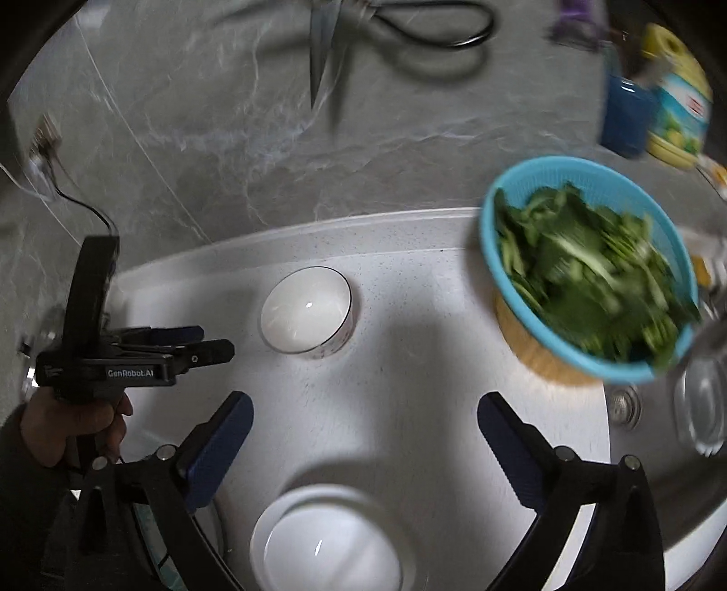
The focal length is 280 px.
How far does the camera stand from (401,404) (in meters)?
0.283

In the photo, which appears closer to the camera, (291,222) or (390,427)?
(390,427)

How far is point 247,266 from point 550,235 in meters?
0.451

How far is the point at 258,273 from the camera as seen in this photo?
1.475 ft

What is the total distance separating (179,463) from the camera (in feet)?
0.204

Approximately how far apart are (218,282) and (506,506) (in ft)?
1.801

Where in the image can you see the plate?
(272, 518)

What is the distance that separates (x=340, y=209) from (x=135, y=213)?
37.3 centimetres

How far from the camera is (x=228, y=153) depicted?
286 millimetres

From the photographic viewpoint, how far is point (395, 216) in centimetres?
36.4

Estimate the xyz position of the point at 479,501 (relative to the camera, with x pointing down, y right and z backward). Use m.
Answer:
(0.183, 0.115, -0.207)

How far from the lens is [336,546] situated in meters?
0.194

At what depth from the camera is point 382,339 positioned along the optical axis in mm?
330

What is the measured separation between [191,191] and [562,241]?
46.2 cm

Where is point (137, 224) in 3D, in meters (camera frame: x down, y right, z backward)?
(-0.164, -0.414, -0.371)

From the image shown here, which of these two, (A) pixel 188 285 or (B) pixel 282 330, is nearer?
(B) pixel 282 330

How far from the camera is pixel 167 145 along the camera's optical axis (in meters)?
0.257
